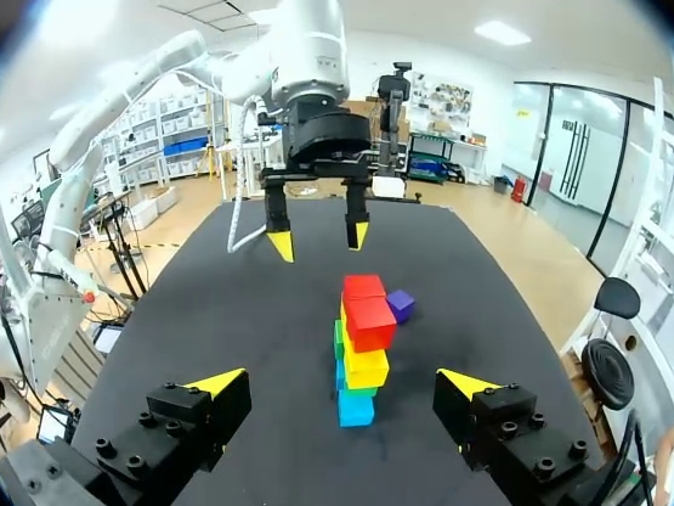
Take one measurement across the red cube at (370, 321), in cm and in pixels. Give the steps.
True span ≈ 4.0 cm
Opposite edges: (368, 298), (373, 349)
Apparent span = √((373 − 368)² + (349 − 298)²) = 51 px
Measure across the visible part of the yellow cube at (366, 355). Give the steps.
True span ≈ 3.2 cm
Opposite edges: (345, 357), (385, 354)
Apparent span = √((385 − 345)² + (357 − 354)²) = 40 px
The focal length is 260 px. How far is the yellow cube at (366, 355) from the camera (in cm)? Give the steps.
Distance from the camera = focal length × true span / apparent span = 260 × 3.2 / 40 = 20.8 cm
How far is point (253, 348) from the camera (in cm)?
29.1
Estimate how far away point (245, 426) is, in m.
0.214
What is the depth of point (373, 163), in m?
3.299
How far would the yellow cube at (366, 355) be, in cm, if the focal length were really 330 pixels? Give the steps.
Distance from the camera = focal length × true span / apparent span = 330 × 3.2 / 40 = 26.4 cm
